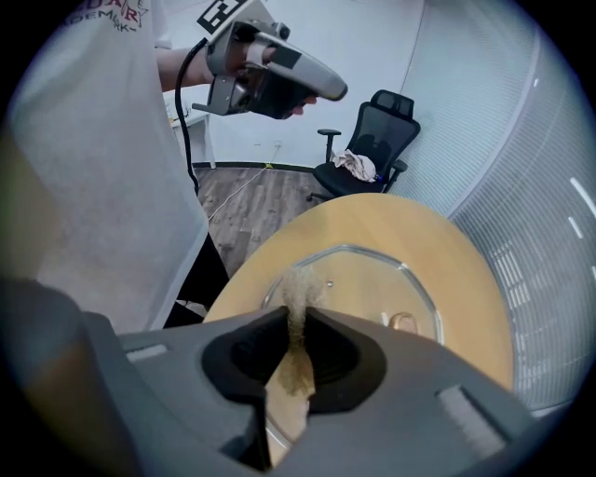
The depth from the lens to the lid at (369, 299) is 0.19 m.
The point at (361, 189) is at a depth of 0.99 m.
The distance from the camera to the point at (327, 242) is 0.24 m.
